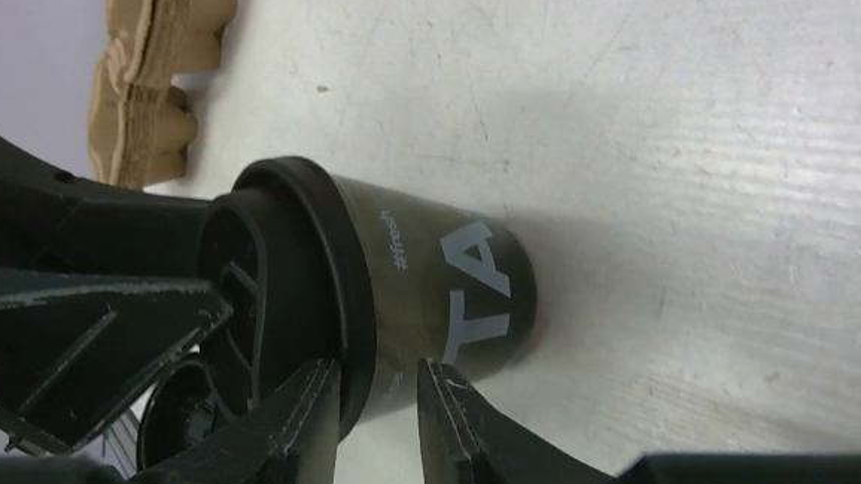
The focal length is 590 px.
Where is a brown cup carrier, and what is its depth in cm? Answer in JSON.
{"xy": [170, 3], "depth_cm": 37.2}
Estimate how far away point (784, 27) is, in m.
0.15
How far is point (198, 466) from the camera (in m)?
0.08
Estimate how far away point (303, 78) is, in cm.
34.6
